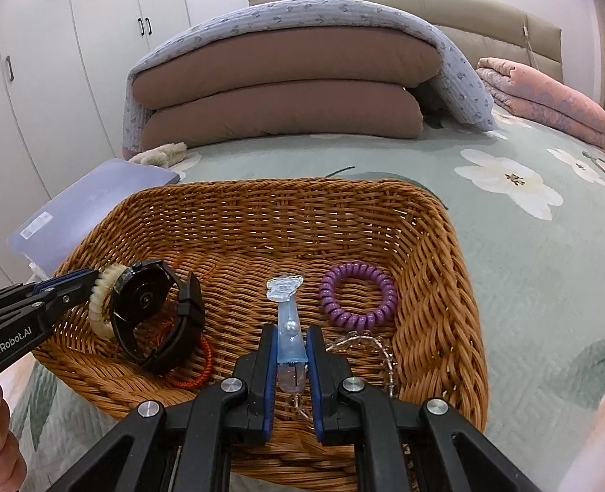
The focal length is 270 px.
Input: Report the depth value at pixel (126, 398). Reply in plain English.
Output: 3.3 inches, roughly.
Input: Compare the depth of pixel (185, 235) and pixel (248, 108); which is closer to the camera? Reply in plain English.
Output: Closer: pixel (185, 235)
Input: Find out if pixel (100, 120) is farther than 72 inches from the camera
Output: No.
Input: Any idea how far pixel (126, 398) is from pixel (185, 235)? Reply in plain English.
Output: My estimate is 6.8 inches.
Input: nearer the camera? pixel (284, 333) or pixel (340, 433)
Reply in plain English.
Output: That would be pixel (340, 433).
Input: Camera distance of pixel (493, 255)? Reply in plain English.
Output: It's about 8.0 inches away.
